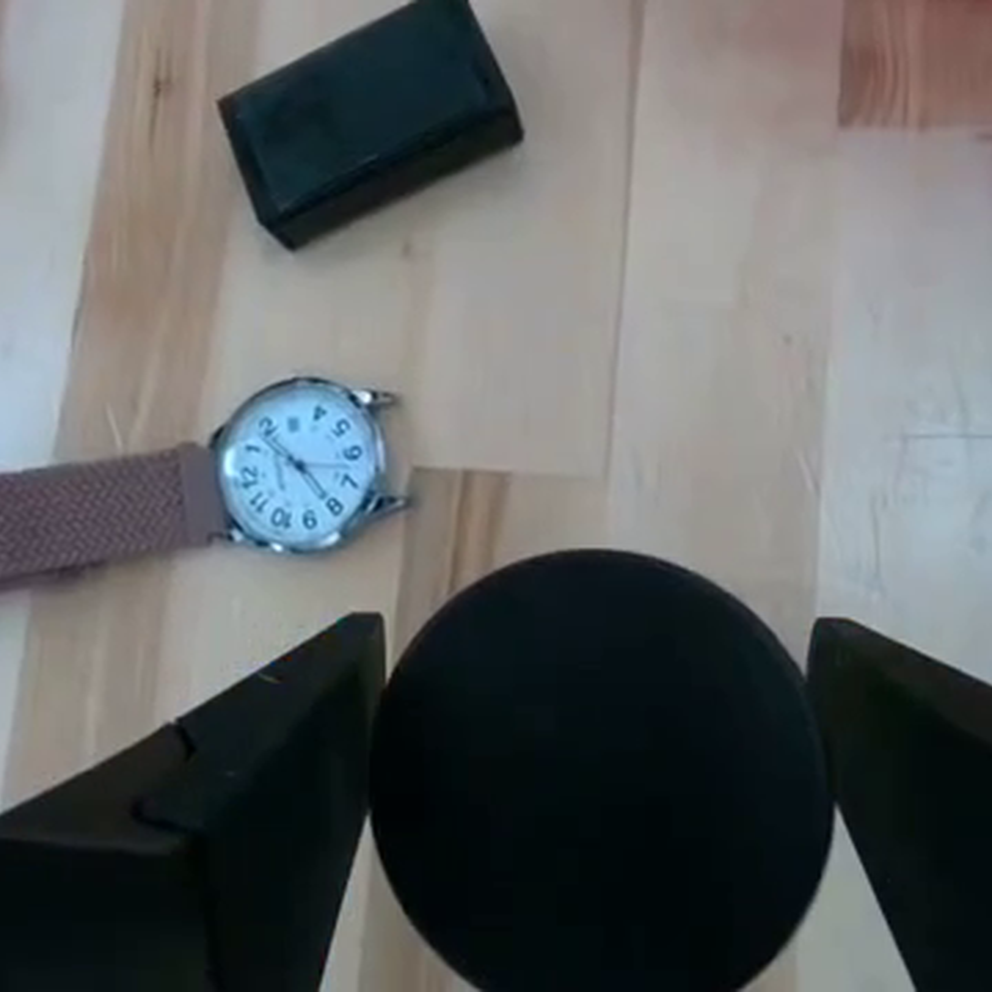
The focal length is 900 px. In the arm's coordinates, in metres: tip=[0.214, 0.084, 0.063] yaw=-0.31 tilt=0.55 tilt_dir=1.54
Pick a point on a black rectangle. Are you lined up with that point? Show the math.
Black rectangle: at (387, 108)
Where the gripper would land: (603, 655)
Offset right in the image ~ -0.049 m
Offset up in the image ~ 0.118 m
Image right, in the arm's axes = (cos(yaw), sin(yaw)) = (cos(-0.31), sin(-0.31)) = (0.952, -0.305)
Image up, in the arm's axes = (-sin(yaw), cos(yaw)) = (0.305, 0.952)
Move = offset right * image right + offset up * image up = -0.049 * (0.952, -0.305) + 0.118 * (0.305, 0.952) = (-0.011, 0.127) m
New position = tip + move = (0.214, 0.084) + (-0.011, 0.127) = (0.203, 0.211) m
Distance to move = sqrt((-0.011)**2 + 0.127**2) = 0.127 m
Lined up (within 0.02 m)? 0.127 >= 0.02, so no
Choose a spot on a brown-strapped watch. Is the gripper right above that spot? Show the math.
Brown-strapped watch: at (276, 491)
Where the gripper would land: (603, 655)
Offset right in the image ~ -0.074 m
Offset up in the image ~ 0.035 m
Image right, in the arm's axes = (cos(yaw), sin(yaw)) = (cos(-0.31), sin(-0.31)) = (0.952, -0.305)
Image up, in the arm's axes = (-sin(yaw), cos(yaw)) = (0.305, 0.952)
Move = offset right * image right + offset up * image up = -0.074 * (0.952, -0.305) + 0.035 * (0.305, 0.952) = (-0.060, 0.056) m
New position = tip + move = (0.214, 0.084) + (-0.060, 0.056) = (0.154, 0.140) m
Distance to move = sqrt((-0.060)**2 + 0.056**2) = 0.082 m
Lined up (within 0.02 m)? 0.082 >= 0.02, so no
